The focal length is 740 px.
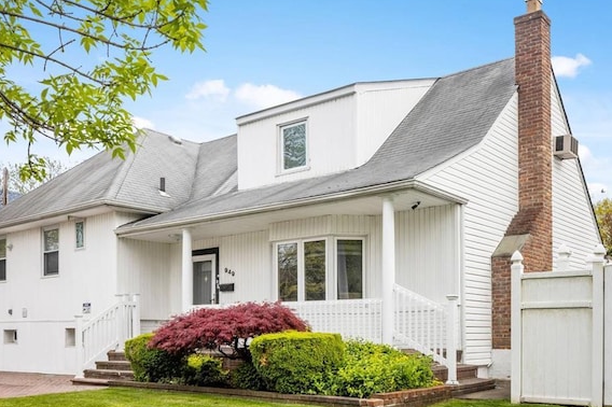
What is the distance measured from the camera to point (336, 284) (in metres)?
14.2

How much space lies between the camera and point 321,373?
34.8 ft

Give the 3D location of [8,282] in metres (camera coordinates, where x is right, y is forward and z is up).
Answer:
(-8.24, 20.32, -2.19)

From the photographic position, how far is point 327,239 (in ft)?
46.7

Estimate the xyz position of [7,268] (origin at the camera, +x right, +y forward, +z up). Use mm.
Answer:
(-8323, 20467, -1815)

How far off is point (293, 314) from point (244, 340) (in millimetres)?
923

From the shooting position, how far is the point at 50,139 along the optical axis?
7.61 m

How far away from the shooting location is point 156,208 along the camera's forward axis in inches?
698

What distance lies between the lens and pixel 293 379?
10.5 meters

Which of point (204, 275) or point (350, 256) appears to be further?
point (204, 275)

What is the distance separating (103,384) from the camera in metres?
13.6

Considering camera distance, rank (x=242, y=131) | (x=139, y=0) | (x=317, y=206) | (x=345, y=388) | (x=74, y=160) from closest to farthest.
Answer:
(x=139, y=0) < (x=345, y=388) < (x=317, y=206) < (x=242, y=131) < (x=74, y=160)

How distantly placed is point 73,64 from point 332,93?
8.65m

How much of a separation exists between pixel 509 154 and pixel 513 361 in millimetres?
6063

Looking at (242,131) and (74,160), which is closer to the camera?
(242,131)

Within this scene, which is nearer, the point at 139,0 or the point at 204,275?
the point at 139,0

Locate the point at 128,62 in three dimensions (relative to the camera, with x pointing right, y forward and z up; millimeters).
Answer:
(-1812, 7539, 1437)

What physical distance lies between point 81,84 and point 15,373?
13.7 metres

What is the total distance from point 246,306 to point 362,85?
230 inches

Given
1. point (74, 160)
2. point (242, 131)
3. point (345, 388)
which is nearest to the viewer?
point (345, 388)

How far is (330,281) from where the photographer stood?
46.5 feet

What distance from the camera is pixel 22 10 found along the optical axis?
7.94 m

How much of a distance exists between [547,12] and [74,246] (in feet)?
40.3
